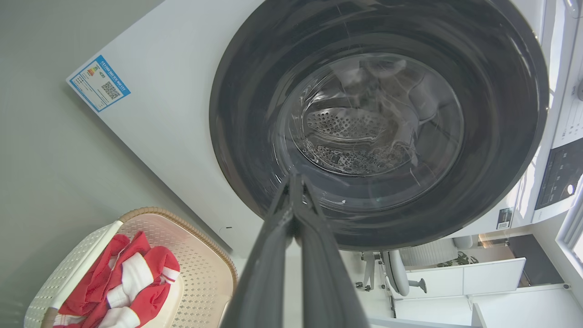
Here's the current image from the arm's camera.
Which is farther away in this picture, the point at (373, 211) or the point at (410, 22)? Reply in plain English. I'd go with the point at (373, 211).
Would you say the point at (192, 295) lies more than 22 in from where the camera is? no
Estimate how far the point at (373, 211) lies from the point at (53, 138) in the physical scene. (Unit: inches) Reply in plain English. About 23 in, straight-line.
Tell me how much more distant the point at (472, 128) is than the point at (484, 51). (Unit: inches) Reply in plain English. The gap is 3 in.
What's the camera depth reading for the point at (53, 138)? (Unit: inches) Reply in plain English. It's roughly 14 in from the lens.
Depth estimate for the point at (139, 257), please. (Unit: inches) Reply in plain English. The depth is 13 in.
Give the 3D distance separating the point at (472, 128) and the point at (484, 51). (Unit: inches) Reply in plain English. 4 in
